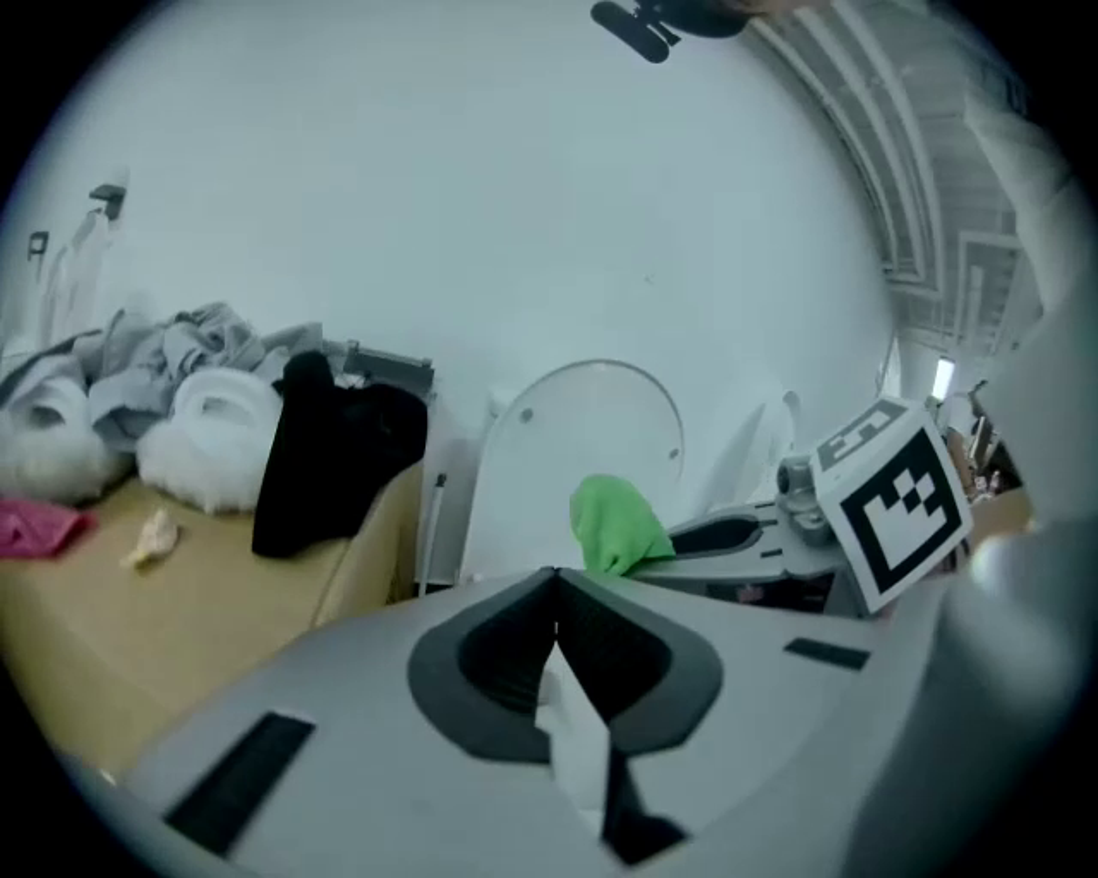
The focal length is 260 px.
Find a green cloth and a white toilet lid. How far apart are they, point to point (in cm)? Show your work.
Green cloth: pixel (620, 532), depth ≈ 16.4 cm
White toilet lid: pixel (596, 415), depth ≈ 37.2 cm
Difference across the image ≈ 10.0 cm
Depth difference = 37.2 − 16.4 = 20.8 cm
Total distance = √(difference across the image² + depth difference²) = √(10.0² + 20.8²) = 23.1 cm
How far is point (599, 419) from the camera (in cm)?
37.6
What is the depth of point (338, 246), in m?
0.347
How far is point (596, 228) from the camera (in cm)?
47.0
